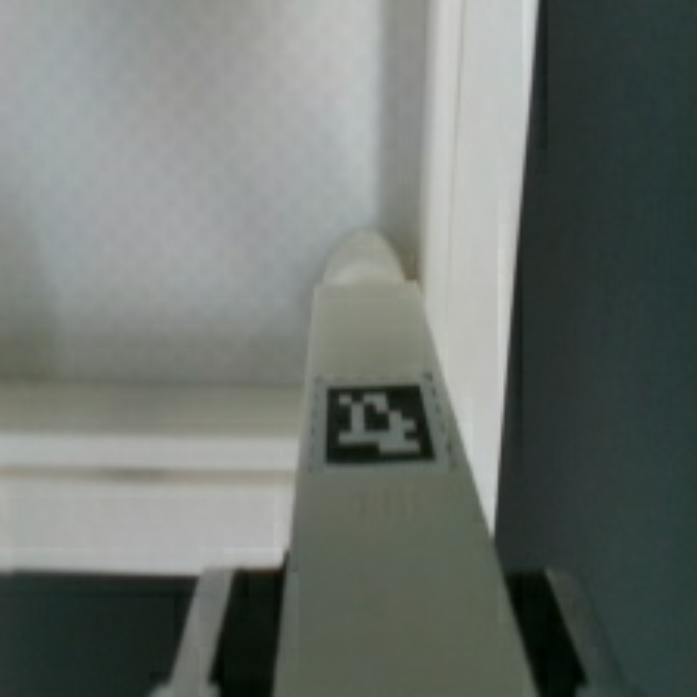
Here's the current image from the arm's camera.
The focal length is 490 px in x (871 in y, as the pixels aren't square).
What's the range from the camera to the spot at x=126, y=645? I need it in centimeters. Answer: It's about 21.7 cm away.
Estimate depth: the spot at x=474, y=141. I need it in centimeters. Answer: Around 14.9 cm.
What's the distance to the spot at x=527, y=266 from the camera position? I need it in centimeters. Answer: The spot at x=527, y=266 sits about 18.7 cm away.
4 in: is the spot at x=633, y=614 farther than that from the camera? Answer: Yes
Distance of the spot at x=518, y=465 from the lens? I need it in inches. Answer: The spot at x=518, y=465 sits about 8.0 in away.
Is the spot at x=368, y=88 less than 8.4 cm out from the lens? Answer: No
